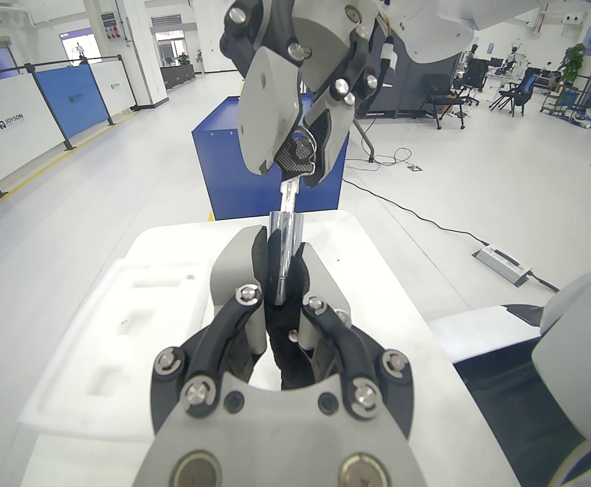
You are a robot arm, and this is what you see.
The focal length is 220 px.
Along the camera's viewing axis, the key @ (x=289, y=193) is 12 cm out.
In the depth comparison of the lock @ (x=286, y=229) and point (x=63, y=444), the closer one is the lock @ (x=286, y=229).
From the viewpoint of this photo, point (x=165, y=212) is 176 cm away.
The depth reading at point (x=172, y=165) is 248 cm.
